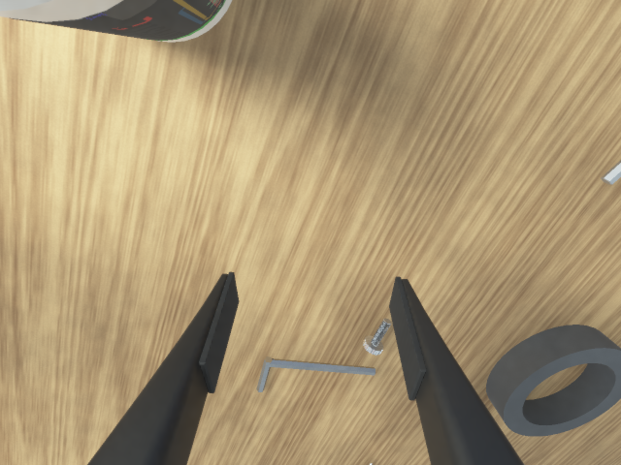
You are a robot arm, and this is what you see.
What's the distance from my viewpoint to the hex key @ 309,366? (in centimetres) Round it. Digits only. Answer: 24
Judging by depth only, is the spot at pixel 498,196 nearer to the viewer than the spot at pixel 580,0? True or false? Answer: False
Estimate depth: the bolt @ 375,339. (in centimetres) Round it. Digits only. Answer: 23
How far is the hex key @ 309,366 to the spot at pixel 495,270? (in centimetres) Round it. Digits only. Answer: 15
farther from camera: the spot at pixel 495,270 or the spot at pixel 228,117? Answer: spot at pixel 495,270
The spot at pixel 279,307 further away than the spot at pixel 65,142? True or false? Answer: True
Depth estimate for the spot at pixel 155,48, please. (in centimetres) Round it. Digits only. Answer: 14
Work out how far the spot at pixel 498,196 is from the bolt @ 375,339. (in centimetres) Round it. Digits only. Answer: 12
